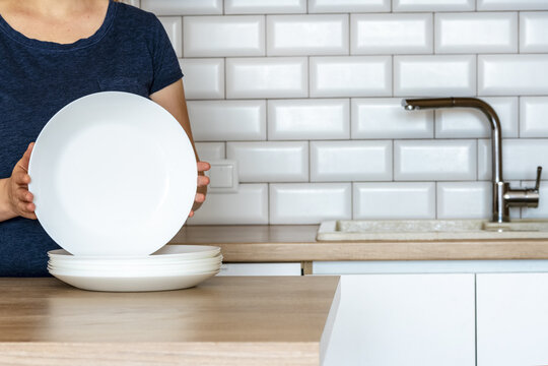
size check: the large round plate near (133, 281) or the chrome faucet, which wins?
Options: the chrome faucet | the large round plate
Answer: the chrome faucet
Range to the large round plate near (133, 281)?
Options: 379 cm | 248 cm | 578 cm | 163 cm
Answer: 163 cm
Need the white ceramic plate near (133, 271)'s length.
Options: 25 cm | 67 cm | 41 cm | 15 cm
Answer: 25 cm
